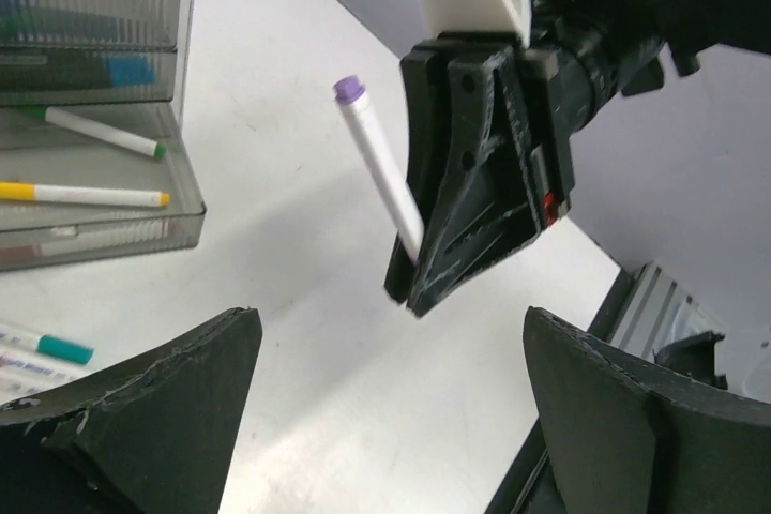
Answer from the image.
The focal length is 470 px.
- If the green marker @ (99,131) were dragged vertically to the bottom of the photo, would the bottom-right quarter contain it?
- No
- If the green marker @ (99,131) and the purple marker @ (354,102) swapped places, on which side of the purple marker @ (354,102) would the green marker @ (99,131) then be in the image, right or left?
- Right
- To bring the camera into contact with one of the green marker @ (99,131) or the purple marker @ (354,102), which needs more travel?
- The green marker
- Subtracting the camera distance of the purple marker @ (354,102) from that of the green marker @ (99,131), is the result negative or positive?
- Positive
